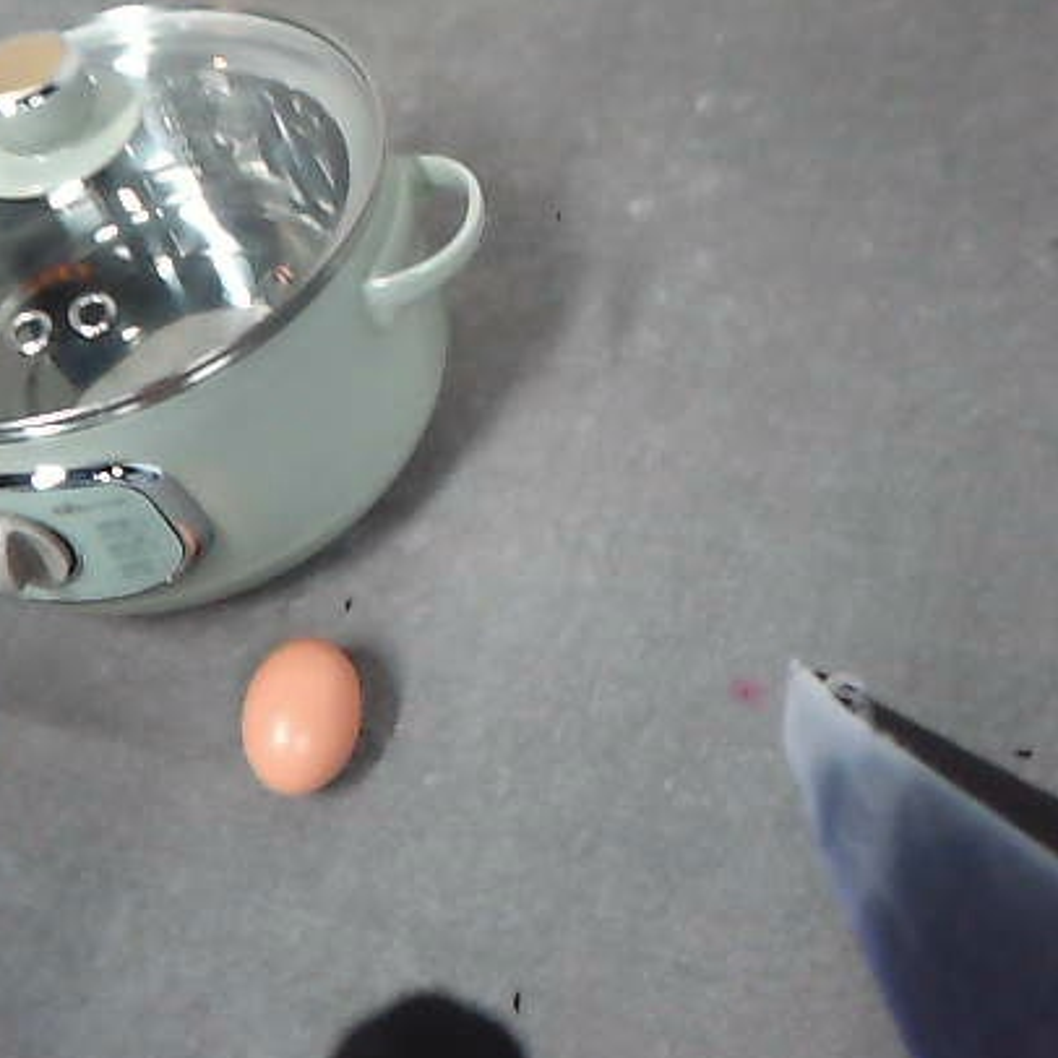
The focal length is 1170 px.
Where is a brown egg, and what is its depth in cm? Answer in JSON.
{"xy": [303, 704], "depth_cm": 41.4}
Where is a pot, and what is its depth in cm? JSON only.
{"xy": [118, 314], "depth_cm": 53.6}
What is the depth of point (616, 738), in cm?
42.1
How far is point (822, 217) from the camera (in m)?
0.55
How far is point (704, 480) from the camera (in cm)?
47.7
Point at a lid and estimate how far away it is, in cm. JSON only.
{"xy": [100, 212], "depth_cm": 51.0}
